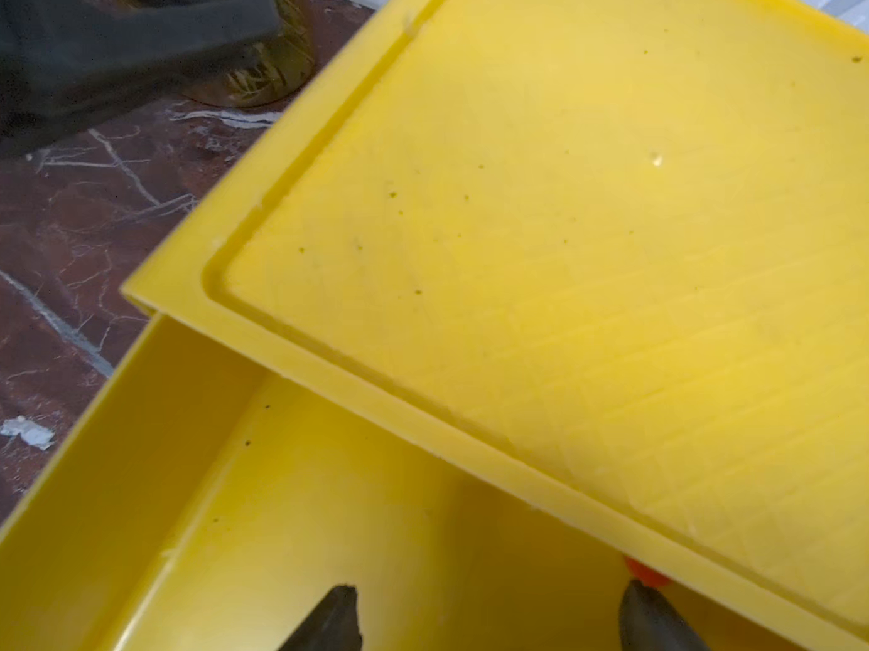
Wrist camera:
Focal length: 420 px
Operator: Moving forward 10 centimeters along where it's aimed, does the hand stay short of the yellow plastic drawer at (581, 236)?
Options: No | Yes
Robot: No
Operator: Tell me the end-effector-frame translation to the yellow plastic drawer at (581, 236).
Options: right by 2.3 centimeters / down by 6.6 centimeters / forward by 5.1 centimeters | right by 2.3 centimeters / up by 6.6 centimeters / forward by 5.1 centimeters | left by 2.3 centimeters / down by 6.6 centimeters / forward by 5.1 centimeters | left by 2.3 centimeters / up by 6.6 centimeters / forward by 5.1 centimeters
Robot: right by 2.3 centimeters / up by 6.6 centimeters / forward by 5.1 centimeters
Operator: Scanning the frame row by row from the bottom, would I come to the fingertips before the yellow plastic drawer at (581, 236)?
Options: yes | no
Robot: yes
